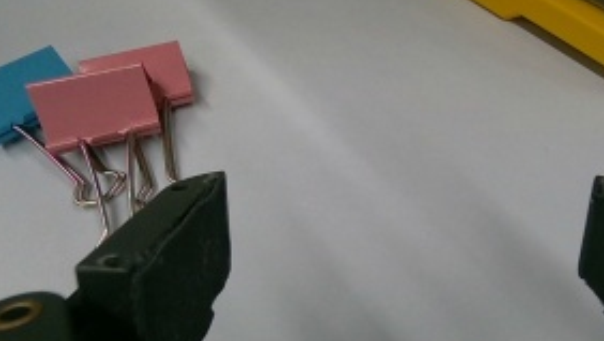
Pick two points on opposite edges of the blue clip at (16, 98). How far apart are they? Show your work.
True size ≈ 2.9 cm
Opposite edges: (2, 65), (30, 129)
Apparent size = √((30 − 2)² + (129 − 65)²) = 70 px
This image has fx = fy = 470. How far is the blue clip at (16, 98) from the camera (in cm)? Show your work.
Distance from the camera = focal length × true size / apparent size = 470 × 2.9 / 70 = 19.5 cm
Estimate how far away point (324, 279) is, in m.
0.162
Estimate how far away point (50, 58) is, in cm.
19.6
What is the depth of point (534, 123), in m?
0.209
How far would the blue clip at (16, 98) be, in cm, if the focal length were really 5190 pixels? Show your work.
Distance from the camera = focal length × true size / apparent size = 5190 × 2.9 / 70 = 215.0 cm
